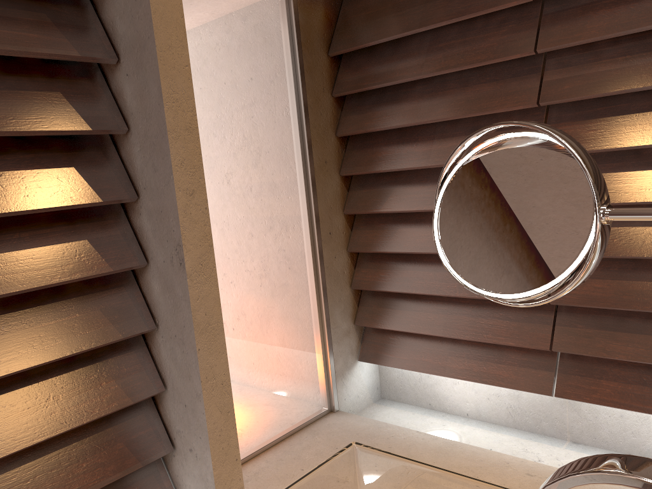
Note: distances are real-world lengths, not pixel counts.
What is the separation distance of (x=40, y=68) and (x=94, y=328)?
2.30 feet

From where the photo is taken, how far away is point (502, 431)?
2.55 metres

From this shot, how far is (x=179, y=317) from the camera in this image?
5.15ft

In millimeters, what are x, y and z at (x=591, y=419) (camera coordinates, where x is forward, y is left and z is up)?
(2329, -1096, -724)

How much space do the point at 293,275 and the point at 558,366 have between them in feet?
3.87

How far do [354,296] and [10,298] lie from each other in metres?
1.72

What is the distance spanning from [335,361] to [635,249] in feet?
4.64

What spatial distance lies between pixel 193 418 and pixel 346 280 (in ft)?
4.38

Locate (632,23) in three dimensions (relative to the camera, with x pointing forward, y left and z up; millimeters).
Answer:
(1860, -1010, 727)

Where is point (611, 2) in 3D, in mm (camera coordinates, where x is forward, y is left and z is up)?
(1938, -980, 832)

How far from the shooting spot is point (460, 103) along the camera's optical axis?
7.62 feet

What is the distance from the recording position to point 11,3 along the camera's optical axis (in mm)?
1410

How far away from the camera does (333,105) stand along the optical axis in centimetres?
273

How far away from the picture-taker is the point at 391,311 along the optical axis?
274 centimetres

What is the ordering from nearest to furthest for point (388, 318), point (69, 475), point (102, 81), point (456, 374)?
1. point (69, 475)
2. point (102, 81)
3. point (456, 374)
4. point (388, 318)

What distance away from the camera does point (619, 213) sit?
0.48 meters

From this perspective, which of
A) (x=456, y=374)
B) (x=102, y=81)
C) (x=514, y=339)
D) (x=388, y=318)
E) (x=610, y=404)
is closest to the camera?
(x=102, y=81)

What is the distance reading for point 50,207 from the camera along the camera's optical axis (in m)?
1.41

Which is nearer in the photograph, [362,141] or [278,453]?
[278,453]

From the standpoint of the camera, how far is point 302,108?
2582 millimetres

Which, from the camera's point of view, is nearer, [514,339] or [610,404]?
[610,404]

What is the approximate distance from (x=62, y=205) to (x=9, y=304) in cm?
28

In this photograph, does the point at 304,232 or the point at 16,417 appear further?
the point at 304,232
